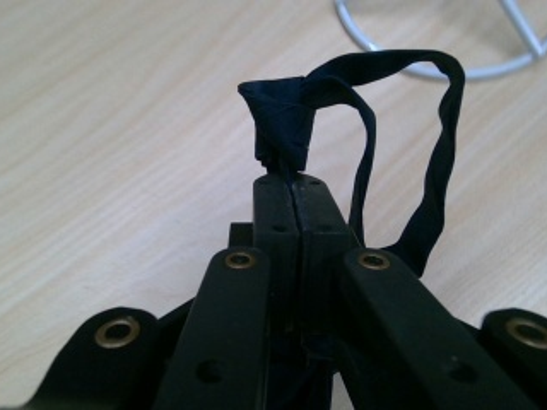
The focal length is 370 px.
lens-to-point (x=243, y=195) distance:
20 centimetres
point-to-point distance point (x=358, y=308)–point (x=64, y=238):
18 centimetres
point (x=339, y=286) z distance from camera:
8 centimetres
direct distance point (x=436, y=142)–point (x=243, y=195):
11 centimetres
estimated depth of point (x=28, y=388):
17 centimetres
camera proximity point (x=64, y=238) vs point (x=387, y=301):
Point (x=387, y=301)
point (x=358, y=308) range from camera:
7 centimetres
